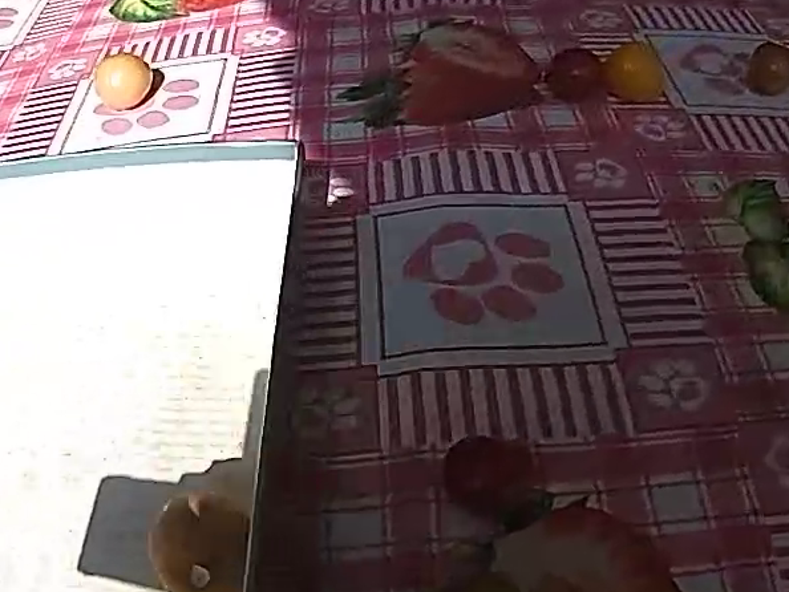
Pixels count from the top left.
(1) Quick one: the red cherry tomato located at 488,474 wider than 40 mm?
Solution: No
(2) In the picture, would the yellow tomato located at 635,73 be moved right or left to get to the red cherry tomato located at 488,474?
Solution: Left
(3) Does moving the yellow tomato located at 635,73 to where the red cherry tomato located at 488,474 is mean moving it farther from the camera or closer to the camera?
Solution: Closer
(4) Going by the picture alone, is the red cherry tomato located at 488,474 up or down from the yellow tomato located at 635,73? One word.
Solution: Down
